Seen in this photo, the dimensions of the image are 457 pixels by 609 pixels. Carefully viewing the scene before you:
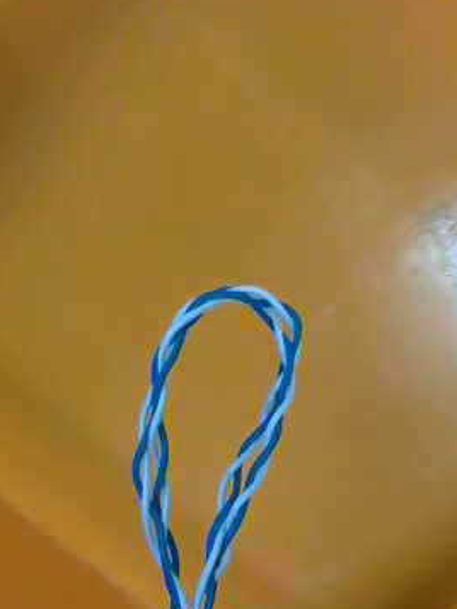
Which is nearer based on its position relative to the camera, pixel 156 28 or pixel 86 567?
pixel 156 28

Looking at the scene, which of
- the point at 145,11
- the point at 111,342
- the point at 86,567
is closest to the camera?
the point at 145,11

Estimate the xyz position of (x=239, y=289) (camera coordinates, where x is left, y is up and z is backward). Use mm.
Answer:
(-4, 6, -253)

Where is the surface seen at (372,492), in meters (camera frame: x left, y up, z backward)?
(-0.061, -0.079, -0.284)

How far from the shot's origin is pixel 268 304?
0.835 feet

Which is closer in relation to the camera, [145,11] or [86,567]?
[145,11]

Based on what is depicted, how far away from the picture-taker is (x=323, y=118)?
0.24 metres

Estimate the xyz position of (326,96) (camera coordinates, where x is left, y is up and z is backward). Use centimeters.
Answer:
(-3.3, 7.1, -23.5)

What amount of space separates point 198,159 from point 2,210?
0.239ft

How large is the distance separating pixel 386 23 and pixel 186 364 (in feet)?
0.46

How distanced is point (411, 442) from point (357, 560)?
61 mm

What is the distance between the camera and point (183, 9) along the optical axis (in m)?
0.22

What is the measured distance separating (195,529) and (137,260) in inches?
4.74

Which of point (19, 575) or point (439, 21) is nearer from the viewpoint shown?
point (439, 21)

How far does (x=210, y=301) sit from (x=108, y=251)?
4.2 cm

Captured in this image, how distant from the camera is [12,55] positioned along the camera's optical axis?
22.4cm

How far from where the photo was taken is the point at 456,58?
0.23 metres

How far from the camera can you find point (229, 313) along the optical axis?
257 millimetres

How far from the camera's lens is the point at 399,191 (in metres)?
0.25

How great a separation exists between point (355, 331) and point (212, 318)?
5.5 cm

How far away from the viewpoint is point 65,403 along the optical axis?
26.4cm

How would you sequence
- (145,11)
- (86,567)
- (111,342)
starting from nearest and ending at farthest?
(145,11) → (111,342) → (86,567)

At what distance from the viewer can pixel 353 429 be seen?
274mm
